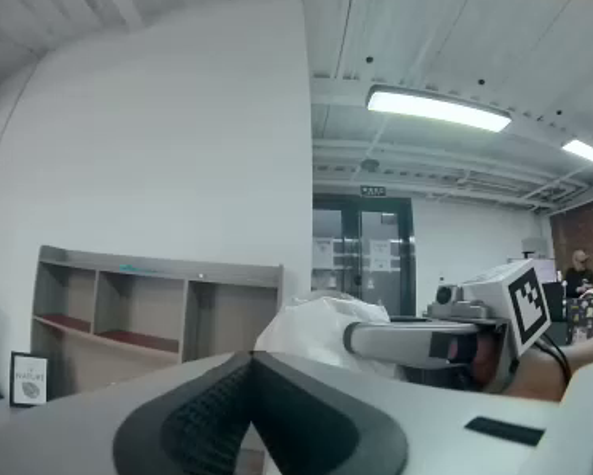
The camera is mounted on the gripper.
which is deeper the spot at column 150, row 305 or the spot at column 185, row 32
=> The spot at column 185, row 32
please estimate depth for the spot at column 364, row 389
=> Roughly 7 centimeters
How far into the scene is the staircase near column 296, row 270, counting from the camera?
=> This photo doesn't show any staircase.
